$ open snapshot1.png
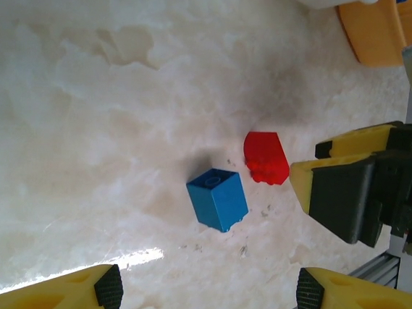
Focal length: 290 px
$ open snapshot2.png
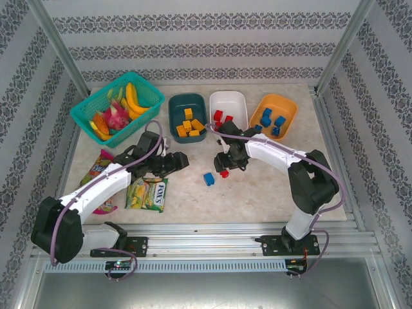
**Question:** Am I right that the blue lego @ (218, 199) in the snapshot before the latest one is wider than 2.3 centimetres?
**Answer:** yes

